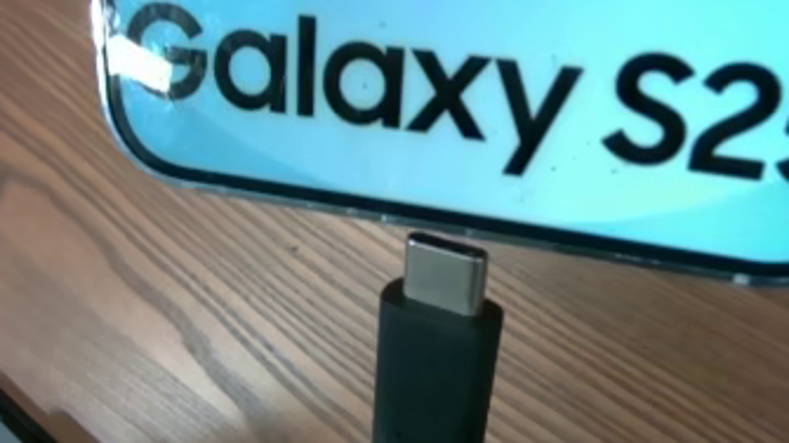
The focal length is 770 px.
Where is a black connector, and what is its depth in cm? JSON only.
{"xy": [439, 319], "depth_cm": 8.2}
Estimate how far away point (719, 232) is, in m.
0.074
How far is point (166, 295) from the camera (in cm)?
44.4
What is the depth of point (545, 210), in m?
0.078
